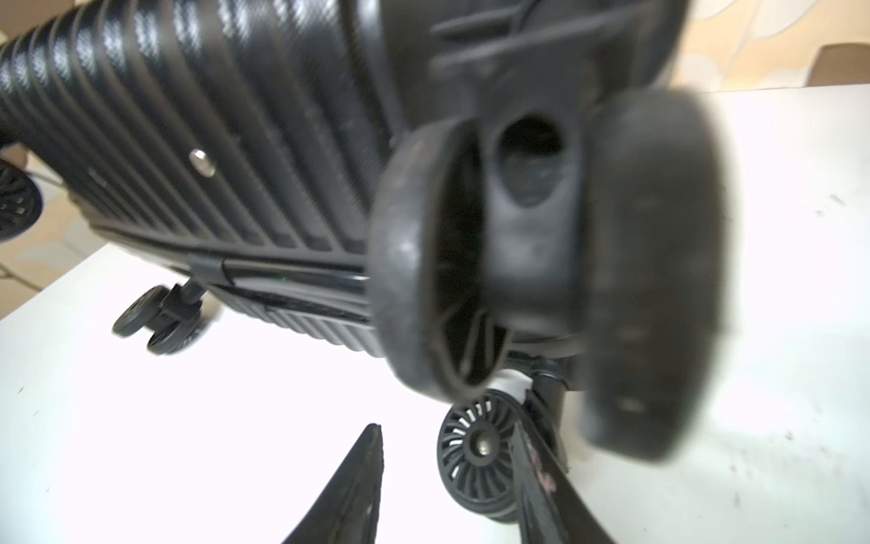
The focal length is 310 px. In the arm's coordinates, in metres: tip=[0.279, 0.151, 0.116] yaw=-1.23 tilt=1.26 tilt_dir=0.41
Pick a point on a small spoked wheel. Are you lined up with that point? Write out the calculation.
Small spoked wheel: at (477, 452)
Where the gripper would land if lowered straight down: (452, 445)
Error right in the picture ≈ -0.002 m
Error up in the picture ≈ 0.020 m (measured parallel to the ground, though from here the point appears below the landing spot)
Picture right, in the arm's axes = (cos(yaw), sin(yaw)) = (cos(-1.23), sin(-1.23)) = (0.334, -0.942)
Picture up, in the arm's axes = (-sin(yaw), cos(yaw)) = (0.942, 0.334)
Move = error right * picture right + error up * picture up = -0.002 * (0.334, -0.942) + 0.020 * (0.942, 0.334) = (0.018, 0.009) m
Target = tip + move = (0.279, 0.151) + (0.018, 0.009) = (0.297, 0.160) m
Distance to move = sqrt(0.018^2 + 0.009^2) = 0.02012 m
Lined up (within 0.02 m)? 0.02012 >= 0.02, so no
